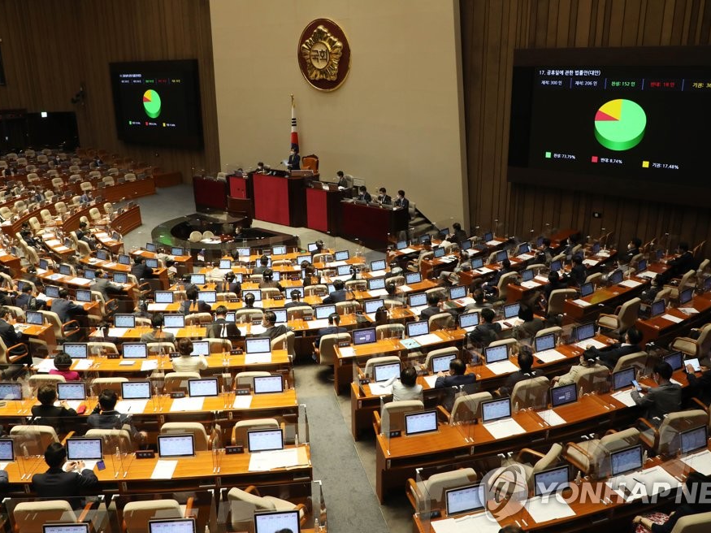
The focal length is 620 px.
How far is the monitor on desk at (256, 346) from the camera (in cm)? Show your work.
Edges: (245, 346), (270, 345)
True span: about 34.7 cm
Span in pixels = sqrt((270 - 245)^2 + (346 - 345)^2) = 25 px
Distance from the camera = focal length * true span / span in pixels = 620 * 34.7 / 25 = 860.6 cm
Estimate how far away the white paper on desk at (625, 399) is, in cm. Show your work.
Edges: (611, 394), (636, 405)
True span: about 31.0 cm
Span in pixels = sqrt((636 - 611)^2 + (405 - 394)^2) = 27 px
Distance from the camera = focal length * true span / span in pixels = 620 * 31.0 / 27 = 711.9 cm
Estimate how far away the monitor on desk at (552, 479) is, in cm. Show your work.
Edges: (533, 486), (570, 475)
True span: about 32.6 cm
Span in pixels = sqrt((570 - 533)^2 + (486 - 475)^2) = 39 px
Distance from the camera = focal length * true span / span in pixels = 620 * 32.6 / 39 = 518.3 cm
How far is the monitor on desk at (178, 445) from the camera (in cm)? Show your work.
Edges: (157, 446), (194, 445)
True span: about 36.4 cm
Span in pixels = sqrt((194 - 157)^2 + (446 - 445)^2) = 37 px
Distance from the camera = focal length * true span / span in pixels = 620 * 36.4 / 37 = 609.9 cm
